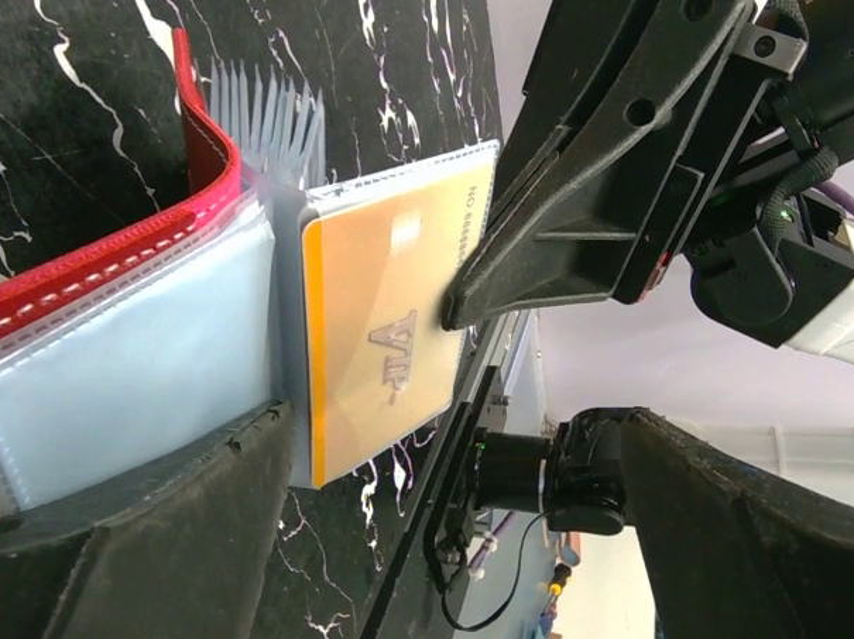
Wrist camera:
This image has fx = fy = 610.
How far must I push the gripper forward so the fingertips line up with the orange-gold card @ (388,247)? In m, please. 0.019 m.
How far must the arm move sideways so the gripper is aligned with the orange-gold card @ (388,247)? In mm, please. Left 14 mm.
